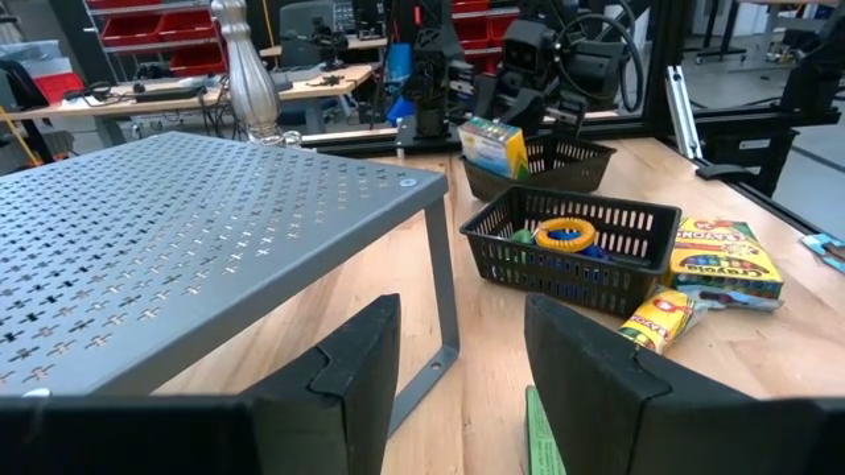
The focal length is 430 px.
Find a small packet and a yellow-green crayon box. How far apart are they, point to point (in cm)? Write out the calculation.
Small packet: at (670, 312), depth ≈ 29.0 cm
Yellow-green crayon box: at (491, 140), depth ≈ 48.1 cm
Gap in the image plane ≈ 18.7 cm
Depth gap = 48.1 - 29.0 = 19.1 cm
Total distance = √(gap in the image plane² + depth gap²) = √(18.7² + 19.1²) = 26.7 cm
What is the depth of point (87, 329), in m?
0.148
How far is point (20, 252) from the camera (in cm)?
21.0
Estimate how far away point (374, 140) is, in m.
0.779
